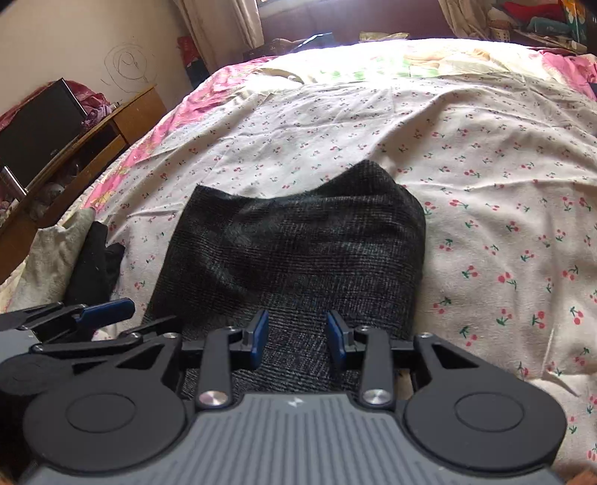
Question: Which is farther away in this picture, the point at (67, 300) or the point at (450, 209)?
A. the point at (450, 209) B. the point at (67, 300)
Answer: B. the point at (67, 300)

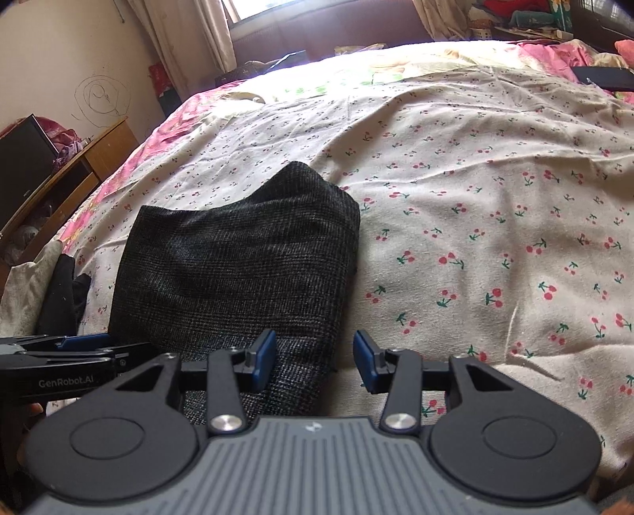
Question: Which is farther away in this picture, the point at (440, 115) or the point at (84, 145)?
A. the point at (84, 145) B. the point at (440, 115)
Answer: A. the point at (84, 145)

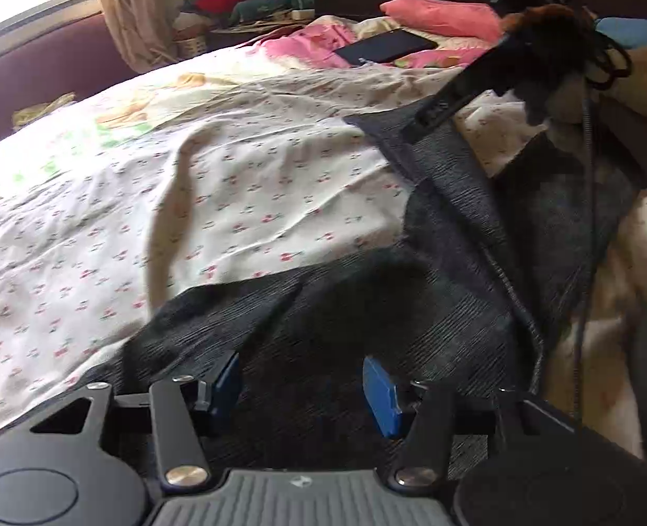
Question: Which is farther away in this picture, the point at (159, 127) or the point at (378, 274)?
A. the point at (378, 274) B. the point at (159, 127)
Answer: B. the point at (159, 127)

